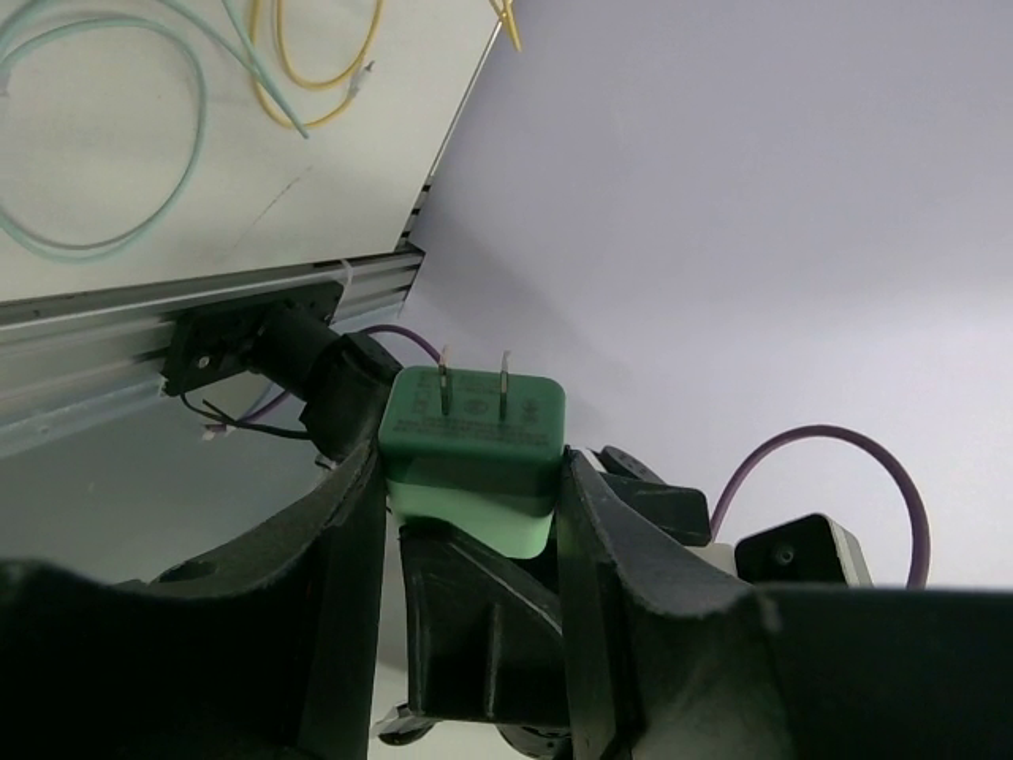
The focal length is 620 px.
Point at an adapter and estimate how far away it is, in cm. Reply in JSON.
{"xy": [472, 448], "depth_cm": 13.2}
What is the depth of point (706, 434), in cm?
72.0
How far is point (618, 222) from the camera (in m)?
0.68
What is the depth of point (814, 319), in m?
0.65
